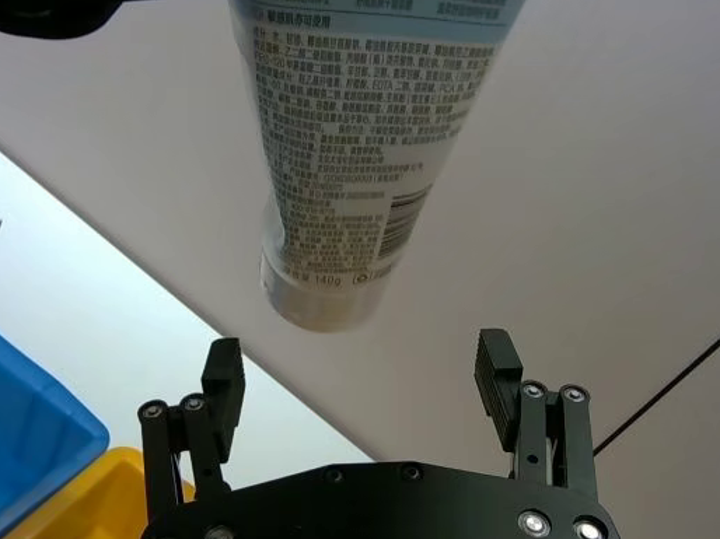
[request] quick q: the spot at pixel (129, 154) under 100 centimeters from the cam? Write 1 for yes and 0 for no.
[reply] 1
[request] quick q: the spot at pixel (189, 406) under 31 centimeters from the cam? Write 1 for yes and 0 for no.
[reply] 1
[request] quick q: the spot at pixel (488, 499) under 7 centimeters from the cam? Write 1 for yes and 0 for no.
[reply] 0
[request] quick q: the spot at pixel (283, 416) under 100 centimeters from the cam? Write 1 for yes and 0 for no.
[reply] 1
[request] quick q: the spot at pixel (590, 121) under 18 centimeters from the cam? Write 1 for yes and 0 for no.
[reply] 0
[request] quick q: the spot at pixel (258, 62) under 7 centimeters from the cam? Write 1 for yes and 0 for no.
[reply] 0
